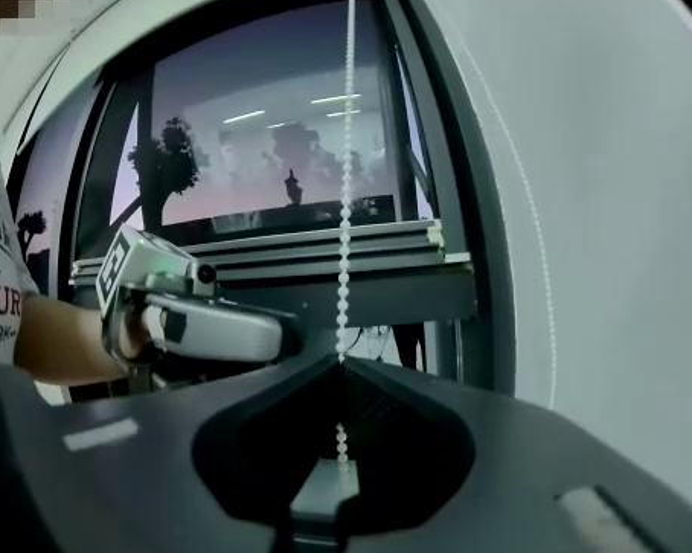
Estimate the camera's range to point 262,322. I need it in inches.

4.8 inches

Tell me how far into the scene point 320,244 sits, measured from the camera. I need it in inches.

12.0 inches

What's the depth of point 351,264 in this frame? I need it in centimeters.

29.2 centimeters

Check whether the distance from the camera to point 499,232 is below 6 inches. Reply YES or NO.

NO

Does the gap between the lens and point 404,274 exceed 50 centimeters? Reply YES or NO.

NO

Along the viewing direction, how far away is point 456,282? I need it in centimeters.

29.0 centimeters

